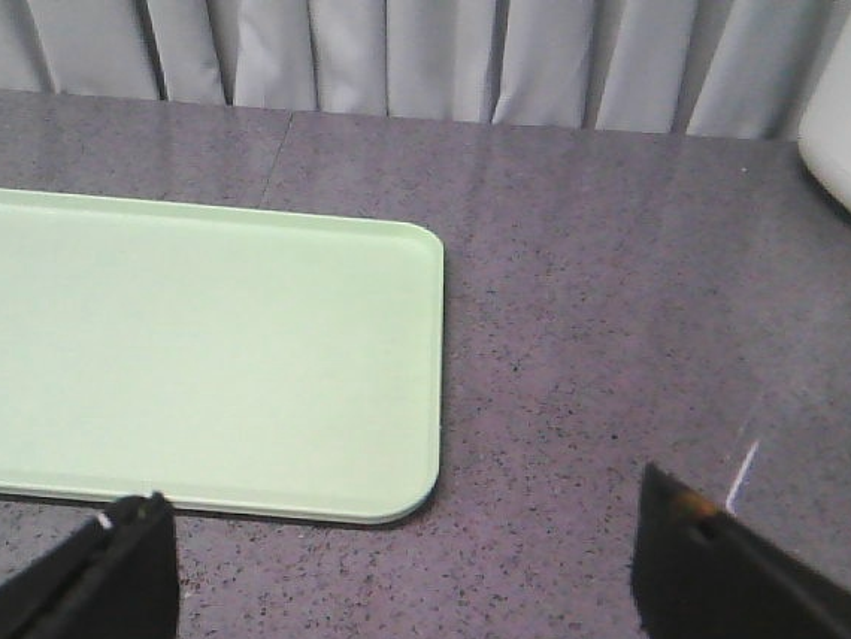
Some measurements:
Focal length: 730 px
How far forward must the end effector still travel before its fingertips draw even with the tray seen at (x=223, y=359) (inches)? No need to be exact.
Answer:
12 in.
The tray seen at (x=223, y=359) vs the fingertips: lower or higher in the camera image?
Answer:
Higher.
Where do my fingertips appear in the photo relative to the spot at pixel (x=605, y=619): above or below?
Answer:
Above.
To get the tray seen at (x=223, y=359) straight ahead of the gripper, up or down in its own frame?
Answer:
Down.
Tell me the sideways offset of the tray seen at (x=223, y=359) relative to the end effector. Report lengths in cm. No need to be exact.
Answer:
10 cm left.
